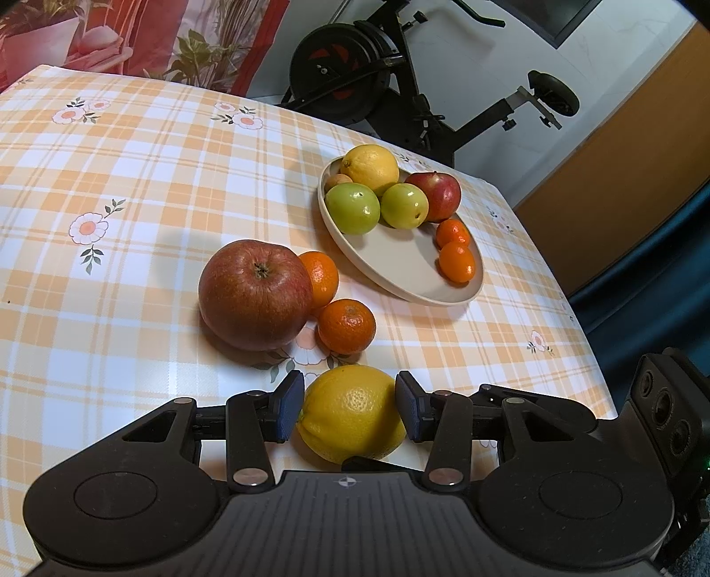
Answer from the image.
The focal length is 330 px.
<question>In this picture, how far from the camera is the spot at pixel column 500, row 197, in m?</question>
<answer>Approximately 0.614 metres.</answer>
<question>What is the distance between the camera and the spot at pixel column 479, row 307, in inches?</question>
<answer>Approximately 13.5 inches.</answer>
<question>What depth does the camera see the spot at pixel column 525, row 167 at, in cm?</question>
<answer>Approximately 120.7 centimetres.</answer>
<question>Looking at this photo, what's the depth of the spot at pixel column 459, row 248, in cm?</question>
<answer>Approximately 31.9 centimetres.</answer>
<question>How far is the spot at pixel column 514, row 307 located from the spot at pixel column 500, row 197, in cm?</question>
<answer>Approximately 33.8 centimetres.</answer>
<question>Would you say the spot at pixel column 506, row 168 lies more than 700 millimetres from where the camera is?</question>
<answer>Yes.</answer>
